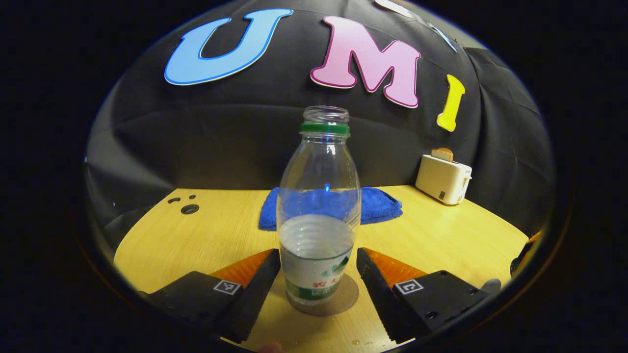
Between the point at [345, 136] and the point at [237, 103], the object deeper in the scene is the point at [237, 103].
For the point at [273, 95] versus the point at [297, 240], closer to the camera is the point at [297, 240].
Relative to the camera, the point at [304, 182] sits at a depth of 92 mm.
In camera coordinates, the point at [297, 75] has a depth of 260 mm.
